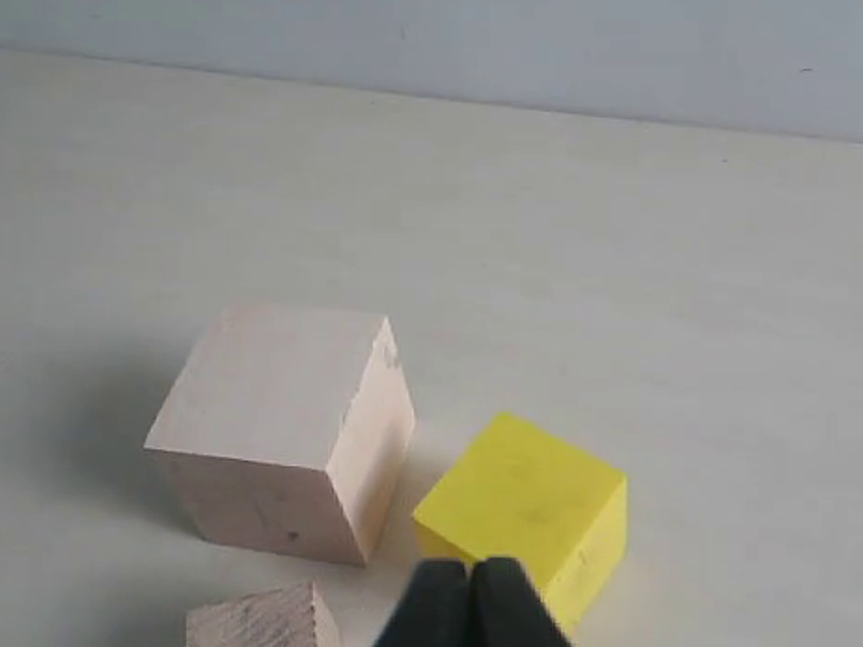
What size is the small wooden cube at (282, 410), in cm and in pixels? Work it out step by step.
Actual size ≈ 10.7 cm
Edges: (261, 548), (299, 309)
Size in pixels = √((299 - 261)² + (548 - 309)²) = 242 px
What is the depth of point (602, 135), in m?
0.58
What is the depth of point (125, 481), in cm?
45.0
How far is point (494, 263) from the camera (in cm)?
51.6
